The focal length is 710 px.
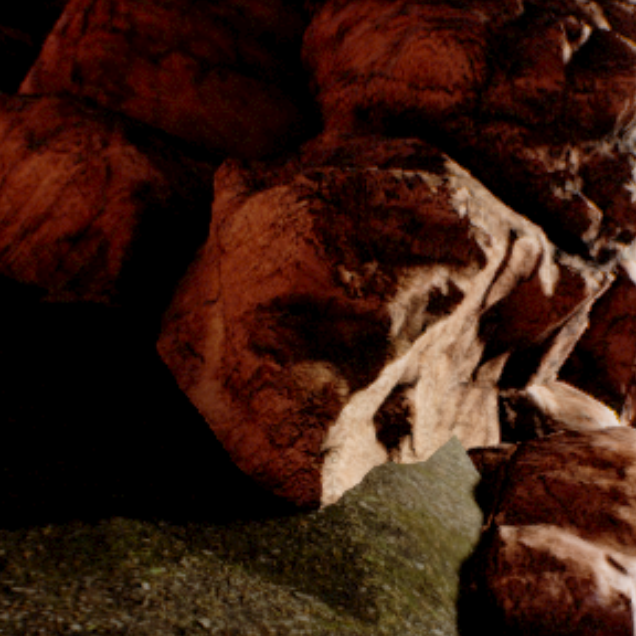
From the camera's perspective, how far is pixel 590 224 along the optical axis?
8.97 meters

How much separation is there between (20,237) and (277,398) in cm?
675

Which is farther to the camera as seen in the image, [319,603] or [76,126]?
[76,126]

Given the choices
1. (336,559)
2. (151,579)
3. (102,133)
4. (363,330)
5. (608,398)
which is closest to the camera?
(151,579)

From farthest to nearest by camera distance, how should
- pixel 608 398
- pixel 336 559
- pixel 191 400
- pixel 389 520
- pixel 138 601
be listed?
1. pixel 608 398
2. pixel 191 400
3. pixel 389 520
4. pixel 336 559
5. pixel 138 601

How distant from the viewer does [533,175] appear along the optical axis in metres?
8.66

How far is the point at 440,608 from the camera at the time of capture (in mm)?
4781

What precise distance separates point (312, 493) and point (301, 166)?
4126 millimetres

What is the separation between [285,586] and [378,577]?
26.9 inches

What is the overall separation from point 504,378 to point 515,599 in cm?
536

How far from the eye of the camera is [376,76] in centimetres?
963

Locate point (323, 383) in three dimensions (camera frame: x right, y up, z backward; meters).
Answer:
(0.06, -0.58, -6.05)

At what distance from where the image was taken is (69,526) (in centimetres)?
489

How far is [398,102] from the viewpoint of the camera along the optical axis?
907cm

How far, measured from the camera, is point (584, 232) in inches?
356

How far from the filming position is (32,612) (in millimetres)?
3827

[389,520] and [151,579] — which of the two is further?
[389,520]

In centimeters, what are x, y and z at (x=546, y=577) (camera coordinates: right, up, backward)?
(180, -203, -513)

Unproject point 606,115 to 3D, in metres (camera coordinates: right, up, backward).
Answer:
(3.48, 2.34, -8.85)

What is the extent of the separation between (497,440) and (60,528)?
6318 millimetres

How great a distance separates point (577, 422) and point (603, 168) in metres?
3.48

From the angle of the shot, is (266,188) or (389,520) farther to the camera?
(266,188)

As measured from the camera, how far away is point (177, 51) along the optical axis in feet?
39.6
